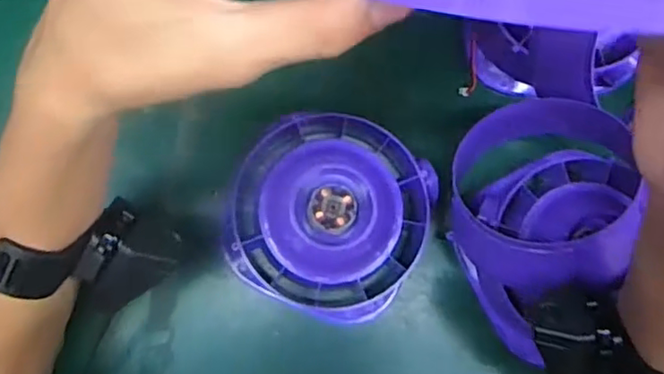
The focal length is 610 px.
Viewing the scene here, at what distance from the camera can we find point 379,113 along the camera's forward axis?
1.512 ft

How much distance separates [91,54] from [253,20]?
5.5cm

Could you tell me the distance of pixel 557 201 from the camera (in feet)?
1.355

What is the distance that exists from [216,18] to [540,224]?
0.297 m

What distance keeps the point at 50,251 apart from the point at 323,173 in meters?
0.172

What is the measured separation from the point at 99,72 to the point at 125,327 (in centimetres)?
28.8

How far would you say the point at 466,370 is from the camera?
44.0cm

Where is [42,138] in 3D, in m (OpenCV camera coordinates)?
(-0.106, -0.018, 0.222)

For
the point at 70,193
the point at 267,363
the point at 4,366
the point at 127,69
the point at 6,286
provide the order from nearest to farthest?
the point at 127,69, the point at 70,193, the point at 6,286, the point at 4,366, the point at 267,363

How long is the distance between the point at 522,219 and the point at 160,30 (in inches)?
11.83

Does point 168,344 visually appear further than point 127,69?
Yes

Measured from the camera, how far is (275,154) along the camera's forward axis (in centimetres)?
40.7

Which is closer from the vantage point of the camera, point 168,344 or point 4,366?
point 4,366

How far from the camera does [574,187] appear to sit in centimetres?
41.5

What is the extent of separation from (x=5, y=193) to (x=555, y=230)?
317 millimetres

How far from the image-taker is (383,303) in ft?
1.445

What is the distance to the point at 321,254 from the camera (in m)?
0.403

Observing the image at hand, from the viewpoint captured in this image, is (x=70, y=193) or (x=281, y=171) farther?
(x=281, y=171)

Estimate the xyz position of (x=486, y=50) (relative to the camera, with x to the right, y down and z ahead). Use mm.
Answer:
(118, -105, 469)

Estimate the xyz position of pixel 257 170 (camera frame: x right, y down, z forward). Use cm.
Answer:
(-5.0, -1.1, 40.7)

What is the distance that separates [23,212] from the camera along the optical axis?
0.853ft

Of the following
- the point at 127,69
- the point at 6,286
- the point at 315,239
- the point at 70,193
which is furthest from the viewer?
the point at 315,239

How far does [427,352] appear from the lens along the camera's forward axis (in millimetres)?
441
